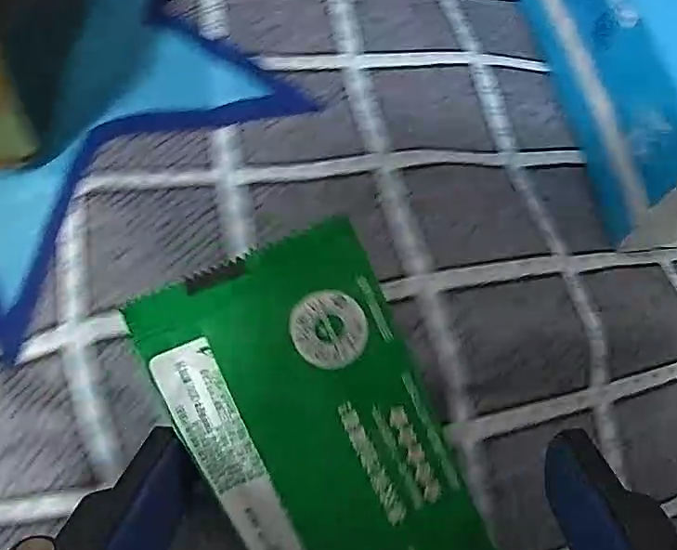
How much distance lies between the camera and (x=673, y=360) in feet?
0.491

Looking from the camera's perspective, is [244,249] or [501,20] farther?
[501,20]

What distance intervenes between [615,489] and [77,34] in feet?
0.626

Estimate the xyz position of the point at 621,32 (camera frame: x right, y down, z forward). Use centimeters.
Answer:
(8.1, -7.1, 14.0)

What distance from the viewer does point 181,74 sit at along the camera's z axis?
15.8 cm

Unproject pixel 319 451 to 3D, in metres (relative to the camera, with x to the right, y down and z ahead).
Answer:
(-0.004, 0.034, 0.108)

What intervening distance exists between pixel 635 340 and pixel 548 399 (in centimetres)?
3.6

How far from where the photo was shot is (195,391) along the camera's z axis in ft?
0.355

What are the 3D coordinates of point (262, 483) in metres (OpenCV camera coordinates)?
(-0.015, 0.040, 0.105)

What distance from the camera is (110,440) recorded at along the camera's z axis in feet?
0.382

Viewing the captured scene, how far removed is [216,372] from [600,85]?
136mm

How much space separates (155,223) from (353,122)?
64 millimetres

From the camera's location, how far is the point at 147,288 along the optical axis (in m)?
0.131

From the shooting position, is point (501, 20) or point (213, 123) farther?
point (501, 20)

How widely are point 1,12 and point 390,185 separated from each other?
0.110 metres

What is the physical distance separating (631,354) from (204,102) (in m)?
0.142

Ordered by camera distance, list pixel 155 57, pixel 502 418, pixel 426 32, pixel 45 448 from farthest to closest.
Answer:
pixel 426 32, pixel 155 57, pixel 502 418, pixel 45 448

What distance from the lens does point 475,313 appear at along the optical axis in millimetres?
143

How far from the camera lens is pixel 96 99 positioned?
151 mm

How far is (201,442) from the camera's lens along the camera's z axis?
0.346 ft

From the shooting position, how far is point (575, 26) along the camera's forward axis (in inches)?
6.38

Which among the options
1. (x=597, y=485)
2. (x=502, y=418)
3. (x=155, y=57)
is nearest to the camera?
(x=597, y=485)
